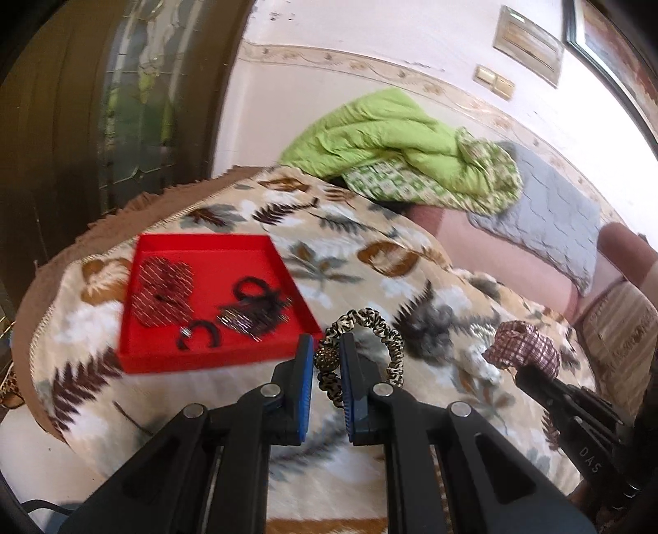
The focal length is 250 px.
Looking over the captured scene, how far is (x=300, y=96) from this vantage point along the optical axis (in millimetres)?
846

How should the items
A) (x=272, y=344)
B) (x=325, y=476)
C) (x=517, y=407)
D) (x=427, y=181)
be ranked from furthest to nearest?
(x=427, y=181) > (x=517, y=407) > (x=272, y=344) > (x=325, y=476)

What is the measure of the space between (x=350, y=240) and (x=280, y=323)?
33.1 cm

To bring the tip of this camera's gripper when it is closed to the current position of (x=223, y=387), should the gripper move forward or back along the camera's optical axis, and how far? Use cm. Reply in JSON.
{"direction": "forward", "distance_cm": 10.1}

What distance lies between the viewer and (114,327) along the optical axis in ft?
0.707

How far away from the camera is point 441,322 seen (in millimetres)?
380

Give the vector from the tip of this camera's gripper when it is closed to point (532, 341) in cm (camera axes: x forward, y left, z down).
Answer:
(0.1, -14.6, 1.2)

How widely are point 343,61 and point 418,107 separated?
1.179 ft

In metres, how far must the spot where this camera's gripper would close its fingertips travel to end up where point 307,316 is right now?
0.198

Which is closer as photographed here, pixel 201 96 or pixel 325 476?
pixel 325 476

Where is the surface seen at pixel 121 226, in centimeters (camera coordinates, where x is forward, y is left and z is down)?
(36.8, 40.3, -9.6)

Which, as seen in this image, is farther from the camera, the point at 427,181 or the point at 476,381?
the point at 427,181

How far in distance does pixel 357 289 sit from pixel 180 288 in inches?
11.81

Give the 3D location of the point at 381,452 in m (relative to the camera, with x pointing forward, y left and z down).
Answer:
(0.219, -0.059, 0.190)

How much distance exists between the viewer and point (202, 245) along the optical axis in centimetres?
39.5

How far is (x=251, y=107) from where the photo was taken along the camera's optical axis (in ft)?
3.008

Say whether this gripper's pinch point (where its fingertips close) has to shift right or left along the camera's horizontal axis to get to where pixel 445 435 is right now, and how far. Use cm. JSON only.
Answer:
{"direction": "right", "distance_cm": 3.5}

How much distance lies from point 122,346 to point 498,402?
0.529 meters

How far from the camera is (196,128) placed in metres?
0.818

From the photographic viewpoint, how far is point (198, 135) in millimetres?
847

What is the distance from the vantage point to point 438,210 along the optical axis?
679mm

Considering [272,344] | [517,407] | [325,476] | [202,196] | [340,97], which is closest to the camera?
[325,476]

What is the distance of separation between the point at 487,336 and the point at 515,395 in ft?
0.510

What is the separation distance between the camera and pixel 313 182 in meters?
0.728

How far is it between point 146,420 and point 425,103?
3.646ft

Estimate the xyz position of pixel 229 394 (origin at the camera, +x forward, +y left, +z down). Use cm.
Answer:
(22.8, 10.1, 12.3)

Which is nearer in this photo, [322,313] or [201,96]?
[322,313]
